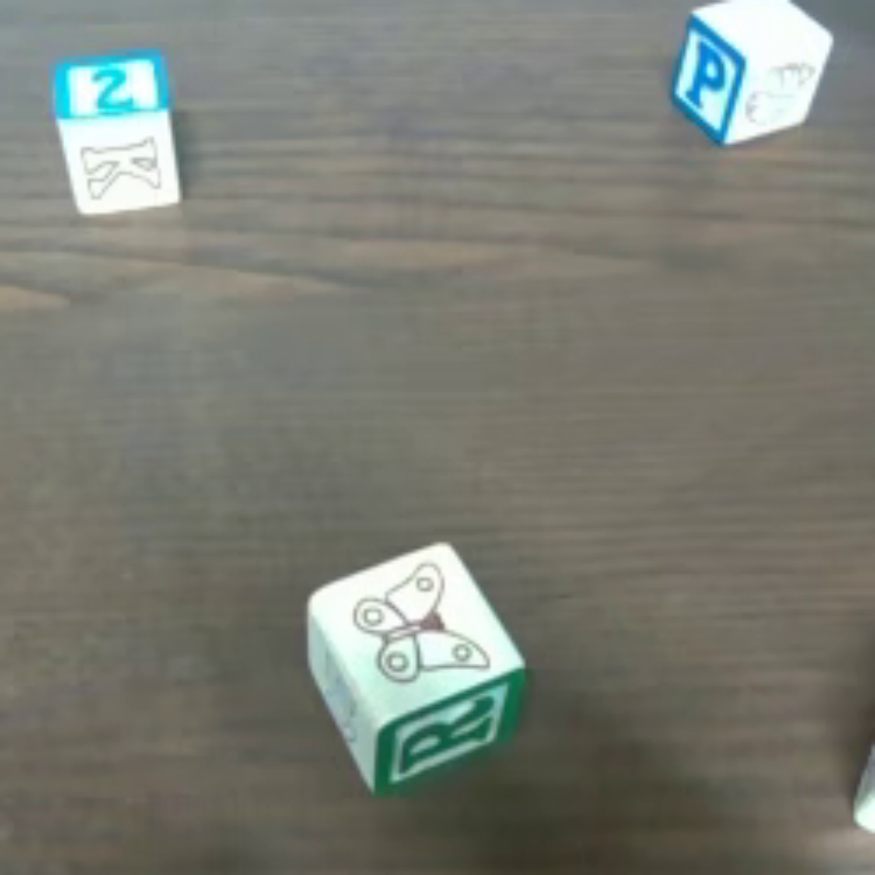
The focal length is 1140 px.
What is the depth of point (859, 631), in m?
0.239
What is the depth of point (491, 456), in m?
0.267
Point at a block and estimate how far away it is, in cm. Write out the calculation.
Pixel: (414, 659)
Edges: (373, 569), (458, 761)
Apparent size = √((458 − 373)² + (761 − 569)²) = 210 px
True size ≈ 3.9 cm
Depth = focal length × true size ÷ apparent size = 1140 × 3.9 ÷ 210 = 21.2 cm
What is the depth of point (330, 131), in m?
0.344
